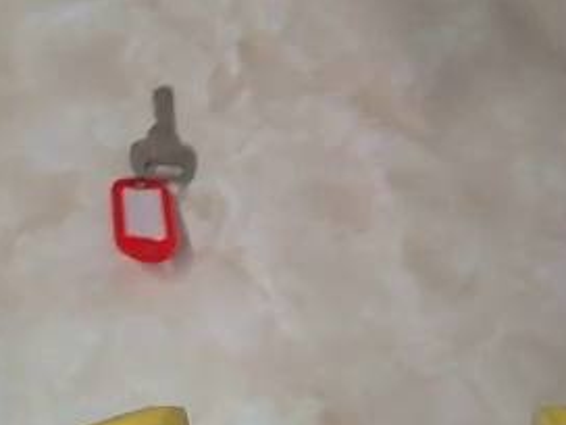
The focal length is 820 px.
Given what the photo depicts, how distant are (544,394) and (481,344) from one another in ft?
0.091

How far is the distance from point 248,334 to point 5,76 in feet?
0.500

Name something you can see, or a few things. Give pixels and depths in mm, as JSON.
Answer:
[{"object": "red-tagged key", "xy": [152, 203], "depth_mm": 310}]

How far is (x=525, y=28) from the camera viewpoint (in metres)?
0.418

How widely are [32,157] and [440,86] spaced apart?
0.602 ft

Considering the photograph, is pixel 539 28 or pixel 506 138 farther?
pixel 539 28

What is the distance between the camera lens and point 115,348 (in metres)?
0.280

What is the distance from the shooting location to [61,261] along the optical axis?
29.6cm

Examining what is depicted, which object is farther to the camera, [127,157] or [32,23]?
[32,23]

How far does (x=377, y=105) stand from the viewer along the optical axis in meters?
0.366

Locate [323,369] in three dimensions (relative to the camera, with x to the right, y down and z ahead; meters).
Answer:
(0.014, 0.053, 0.285)

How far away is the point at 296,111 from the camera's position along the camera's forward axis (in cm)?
35.7

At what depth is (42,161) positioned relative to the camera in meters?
0.322

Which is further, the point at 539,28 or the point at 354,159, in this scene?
the point at 539,28

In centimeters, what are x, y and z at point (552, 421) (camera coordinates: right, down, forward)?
(2.8, 2.2, 8.5)

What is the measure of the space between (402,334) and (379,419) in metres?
0.034

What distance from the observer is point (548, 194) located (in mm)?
348

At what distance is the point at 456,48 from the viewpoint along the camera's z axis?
0.398m
